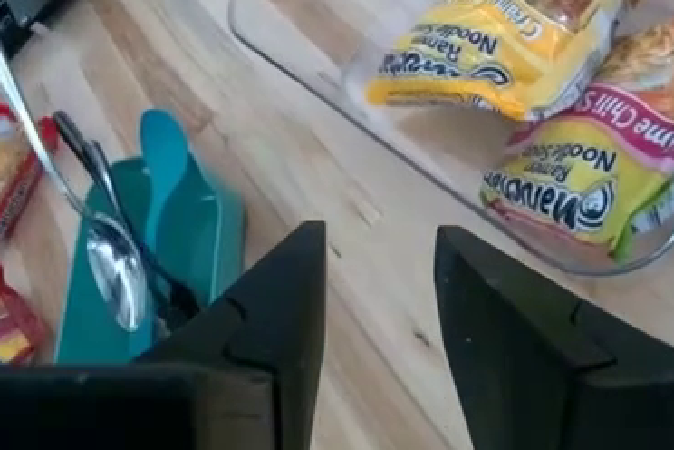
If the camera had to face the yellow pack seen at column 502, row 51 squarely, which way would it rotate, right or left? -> Right
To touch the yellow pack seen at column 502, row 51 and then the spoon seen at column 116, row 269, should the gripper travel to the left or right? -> Left
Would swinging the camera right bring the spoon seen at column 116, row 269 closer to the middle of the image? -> No
